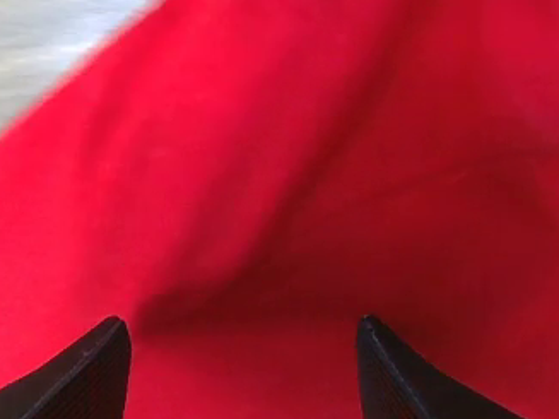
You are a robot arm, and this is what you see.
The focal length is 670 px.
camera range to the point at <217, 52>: 5.7in
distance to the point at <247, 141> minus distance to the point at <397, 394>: 1.7in
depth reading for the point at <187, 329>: 6.6in
